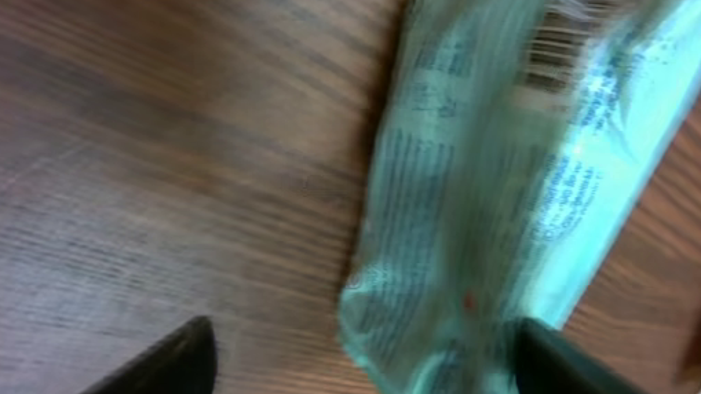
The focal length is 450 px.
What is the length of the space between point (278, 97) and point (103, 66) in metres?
0.04

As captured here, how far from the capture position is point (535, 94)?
8.5cm

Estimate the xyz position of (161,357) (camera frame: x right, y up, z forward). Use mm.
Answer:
(-31, -26, 75)

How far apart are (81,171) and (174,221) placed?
25mm

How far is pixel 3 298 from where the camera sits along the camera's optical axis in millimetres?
117

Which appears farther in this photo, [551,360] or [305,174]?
[305,174]

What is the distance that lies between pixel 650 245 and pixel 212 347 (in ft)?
0.63

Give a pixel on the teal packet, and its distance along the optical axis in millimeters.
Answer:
(519,194), 88 millimeters

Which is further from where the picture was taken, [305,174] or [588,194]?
[305,174]

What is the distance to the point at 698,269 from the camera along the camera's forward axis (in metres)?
0.22

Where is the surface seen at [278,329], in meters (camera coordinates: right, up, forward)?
(-0.023, -0.043, 0.148)

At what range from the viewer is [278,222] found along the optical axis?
13.4cm

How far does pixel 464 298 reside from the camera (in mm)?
101

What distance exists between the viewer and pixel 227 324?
14.1 cm

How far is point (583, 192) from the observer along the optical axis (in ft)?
0.28

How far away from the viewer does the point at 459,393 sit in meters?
0.10

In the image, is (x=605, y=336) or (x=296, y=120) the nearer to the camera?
(x=296, y=120)

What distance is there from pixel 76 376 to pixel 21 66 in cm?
8.7
